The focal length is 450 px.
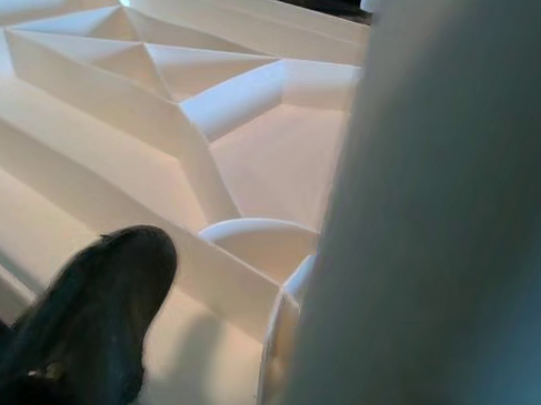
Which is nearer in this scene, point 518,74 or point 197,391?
point 518,74

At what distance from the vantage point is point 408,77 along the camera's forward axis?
7.3 cm

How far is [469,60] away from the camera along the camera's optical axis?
0.063 metres

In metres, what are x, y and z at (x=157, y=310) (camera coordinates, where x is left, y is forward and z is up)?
(0.023, 0.090, -0.022)

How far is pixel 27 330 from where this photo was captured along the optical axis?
6.2 centimetres

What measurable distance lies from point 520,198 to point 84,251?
0.070 meters

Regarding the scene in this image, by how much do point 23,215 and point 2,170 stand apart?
0.031 metres

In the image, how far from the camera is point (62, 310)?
64 millimetres

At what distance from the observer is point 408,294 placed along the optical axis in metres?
0.070

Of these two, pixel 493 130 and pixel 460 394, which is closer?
pixel 493 130

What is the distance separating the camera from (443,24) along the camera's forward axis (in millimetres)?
68

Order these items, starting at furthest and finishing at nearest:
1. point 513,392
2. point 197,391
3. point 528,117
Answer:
point 197,391
point 513,392
point 528,117

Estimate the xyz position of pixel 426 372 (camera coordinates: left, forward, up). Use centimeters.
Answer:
(-2.5, 7.2, -2.8)

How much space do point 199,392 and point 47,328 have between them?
6.4 cm

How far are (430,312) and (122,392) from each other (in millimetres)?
50

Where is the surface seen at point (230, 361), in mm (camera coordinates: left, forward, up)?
(11, 123, -44)

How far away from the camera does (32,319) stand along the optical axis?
0.209 feet

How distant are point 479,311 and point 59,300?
6.3cm

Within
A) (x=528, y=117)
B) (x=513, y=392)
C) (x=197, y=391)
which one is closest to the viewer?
(x=528, y=117)

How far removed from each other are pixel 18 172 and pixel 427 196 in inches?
6.82

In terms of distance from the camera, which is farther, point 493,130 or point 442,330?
point 442,330

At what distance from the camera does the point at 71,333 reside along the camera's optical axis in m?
0.062

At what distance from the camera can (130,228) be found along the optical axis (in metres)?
0.092
